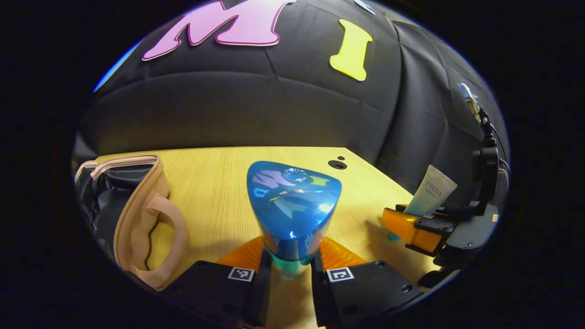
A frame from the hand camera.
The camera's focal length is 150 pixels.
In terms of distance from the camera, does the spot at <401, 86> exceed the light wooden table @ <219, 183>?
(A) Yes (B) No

(A)

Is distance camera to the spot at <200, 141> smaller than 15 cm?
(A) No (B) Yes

(A)

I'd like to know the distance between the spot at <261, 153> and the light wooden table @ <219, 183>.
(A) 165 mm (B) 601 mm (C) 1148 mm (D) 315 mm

(A)

